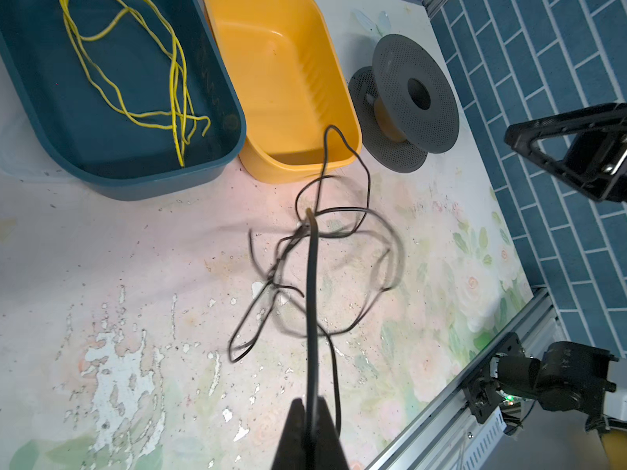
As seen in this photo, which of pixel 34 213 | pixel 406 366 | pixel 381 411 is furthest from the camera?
pixel 406 366

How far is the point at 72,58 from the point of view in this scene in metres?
0.27

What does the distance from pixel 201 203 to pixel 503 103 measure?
0.73 meters

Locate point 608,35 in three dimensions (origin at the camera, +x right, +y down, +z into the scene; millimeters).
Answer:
(527, -331, 520)

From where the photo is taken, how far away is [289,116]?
39.5cm

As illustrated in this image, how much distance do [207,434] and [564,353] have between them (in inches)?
19.44

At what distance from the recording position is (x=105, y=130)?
0.27m

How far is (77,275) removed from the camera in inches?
9.13

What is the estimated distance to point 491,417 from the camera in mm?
450

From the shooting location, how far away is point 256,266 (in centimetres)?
31.6

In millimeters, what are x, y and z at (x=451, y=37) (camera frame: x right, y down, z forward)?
(352, -468, 728)

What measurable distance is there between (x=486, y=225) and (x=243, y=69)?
1.851 feet

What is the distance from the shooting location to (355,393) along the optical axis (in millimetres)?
336

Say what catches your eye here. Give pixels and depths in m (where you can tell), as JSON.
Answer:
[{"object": "cord", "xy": [310, 285]}, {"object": "perforated dark spool", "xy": [415, 92], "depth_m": 0.478}]

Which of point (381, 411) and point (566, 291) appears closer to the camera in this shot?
point (381, 411)

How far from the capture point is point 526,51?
24.21 inches

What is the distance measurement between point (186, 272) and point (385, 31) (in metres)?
0.60

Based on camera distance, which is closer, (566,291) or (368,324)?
(368,324)
